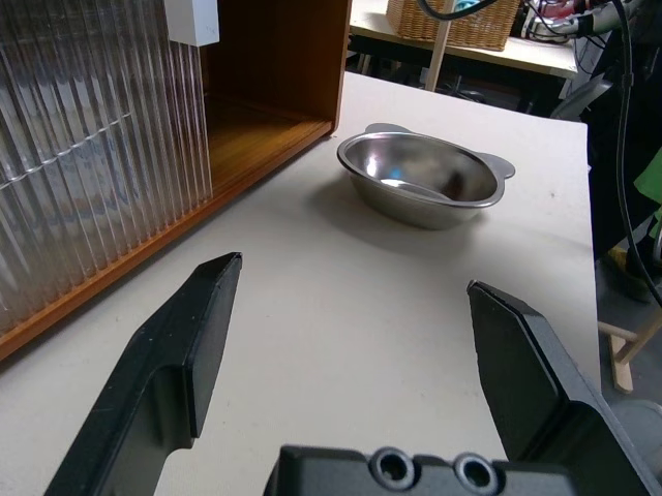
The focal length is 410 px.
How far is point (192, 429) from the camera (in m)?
0.076
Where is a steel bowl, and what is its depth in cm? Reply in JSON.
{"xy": [421, 180], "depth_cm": 41.1}
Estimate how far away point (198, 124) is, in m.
0.271
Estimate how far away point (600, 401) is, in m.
0.070
